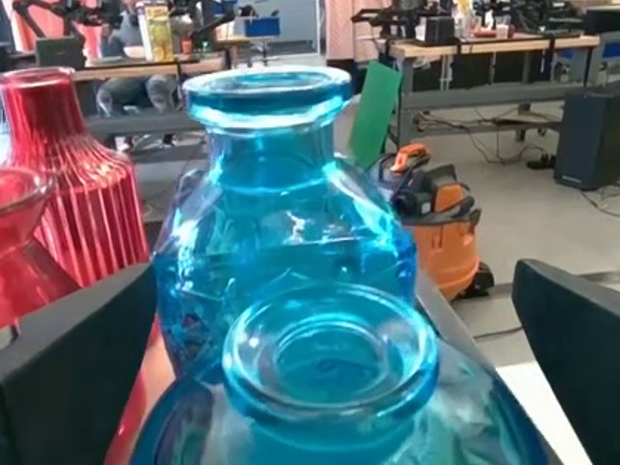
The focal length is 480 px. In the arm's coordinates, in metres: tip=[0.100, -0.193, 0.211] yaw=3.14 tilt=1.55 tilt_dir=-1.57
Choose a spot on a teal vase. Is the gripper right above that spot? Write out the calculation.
Teal vase: pixel (290, 228)
Where the gripper would land: (339, 280)
Error right in the image ≈ -0.010 m
Error up in the image ≈ 0.008 m
Image right, in the arm's axes = (cos(yaw), sin(yaw)) = (cos(3.14), sin(3.14)) = (-1.000, 0.002)
Image up, in the arm's axes = (-sin(yaw), cos(yaw)) = (-0.002, -1.000)
Move = error right × image right + error up × image up = -0.010 × (-1.000, 0.002) + 0.008 × (-0.002, -1.000) = (0.010, -0.008) m
Goal = tip + move = (0.100, -0.193) + (0.010, -0.008) = (0.110, -0.201) m
Distance to move = √(0.010² + (-0.008)²) = 0.013 m
Lined up (within 0.02 m)? 0.013 < 0.02, so yes
